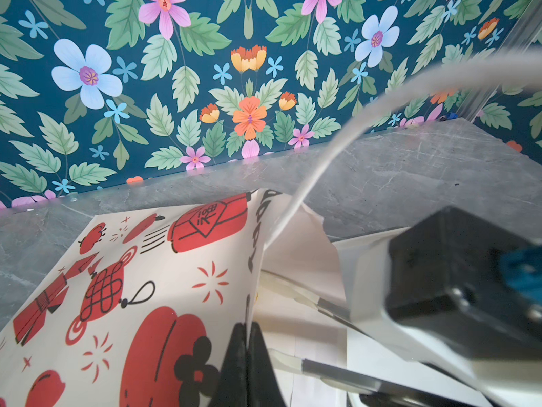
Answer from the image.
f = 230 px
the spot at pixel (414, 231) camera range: 8.7 centimetres
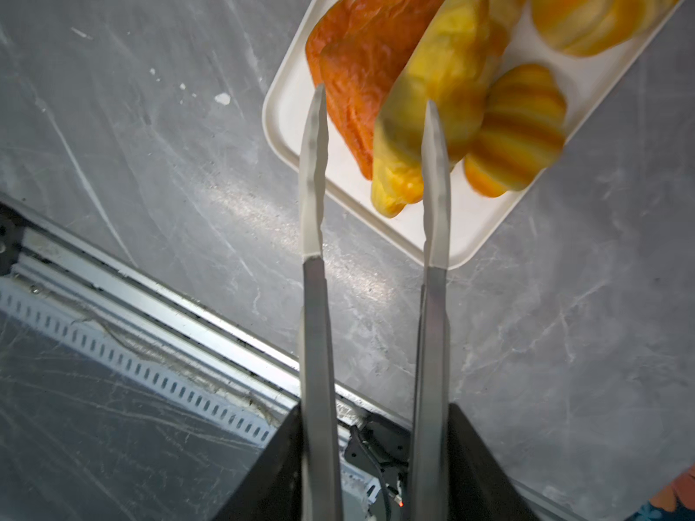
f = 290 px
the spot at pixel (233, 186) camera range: 28.7 centimetres
